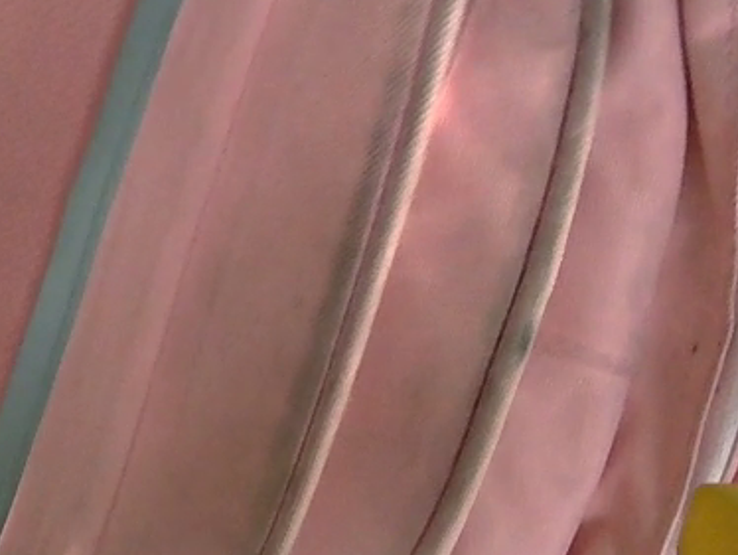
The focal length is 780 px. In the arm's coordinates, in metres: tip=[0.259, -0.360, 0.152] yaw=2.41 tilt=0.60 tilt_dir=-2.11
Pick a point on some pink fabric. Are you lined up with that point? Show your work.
Pink fabric: pixel (403, 255)
Where the gripper would land if lowered vertically: (320, 470)
Offset right in the picture ≈ 0.015 m
Offset up in the picture ≈ 0.036 m
Picture right, in the arm's axes = (cos(yaw), sin(yaw)) = (cos(2.41), sin(2.41)) = (-0.744, 0.668)
Picture up, in the arm's axes = (-sin(yaw), cos(yaw)) = (-0.668, -0.744)
Move = offset right × picture right + offset up × picture up = 0.015 × (-0.744, 0.668) + 0.036 × (-0.668, -0.744) = (-0.035, -0.017) m
Target = tip + move = (0.259, -0.360) + (-0.035, -0.017) = (0.224, -0.377) m
Length of the move = √((-0.035)² + (-0.017)²) = 0.039 m
Lined up (within 0.02 m)? 0.039 ≥ 0.02, so no
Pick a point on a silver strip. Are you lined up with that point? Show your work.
Silver strip: pixel (79, 255)
Where the gripper would land if lowered vertically: (320, 470)
Offset right in the picture ≈ -0.044 m
Offset up in the picture ≈ 0.037 m
Picture right, in the arm's axes = (cos(yaw), sin(yaw)) = (cos(2.41), sin(2.41)) = (-0.744, 0.668)
Picture up, in the arm's axes = (-sin(yaw), cos(yaw)) = (-0.668, -0.744)
Move = offset right × picture right + offset up × picture up = -0.044 × (-0.744, 0.668) + 0.037 × (-0.668, -0.744) = (0.008, -0.057) m
Target = tip + move = (0.259, -0.360) + (0.008, -0.057) = (0.267, -0.417) m
Length of the move = √(0.008² + (-0.057)²) = 0.058 m
Lined up (within 0.02 m)? 0.058 ≥ 0.02, so no
